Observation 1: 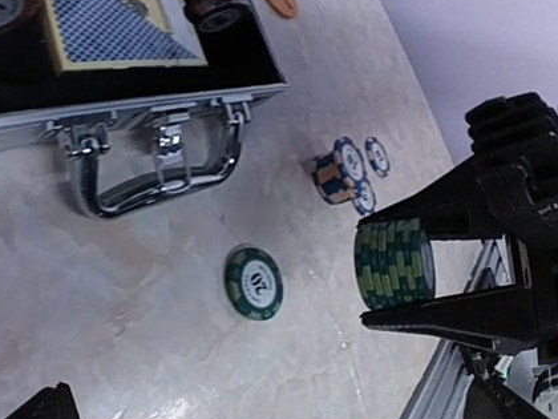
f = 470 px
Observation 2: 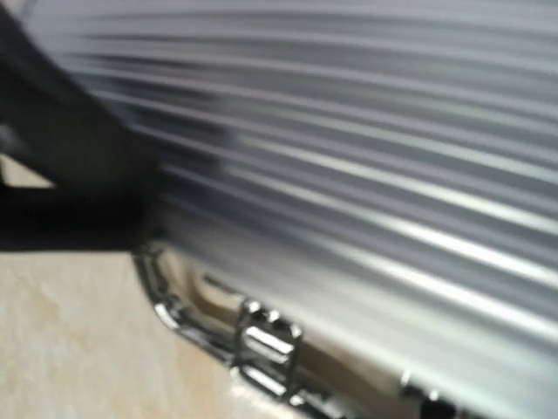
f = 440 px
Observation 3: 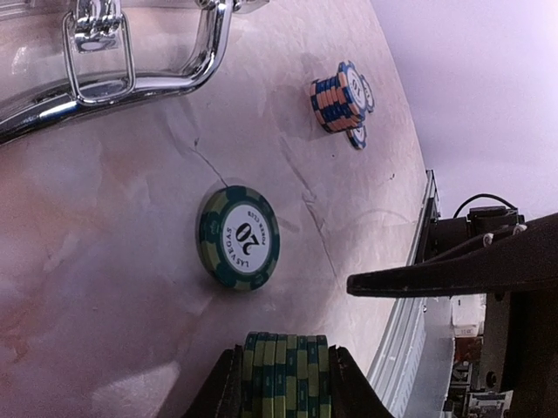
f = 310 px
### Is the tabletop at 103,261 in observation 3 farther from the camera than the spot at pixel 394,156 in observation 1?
No.

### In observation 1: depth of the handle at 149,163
~223 mm.

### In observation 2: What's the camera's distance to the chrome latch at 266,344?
~109 mm.

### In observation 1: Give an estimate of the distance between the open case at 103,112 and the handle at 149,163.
~53 mm.

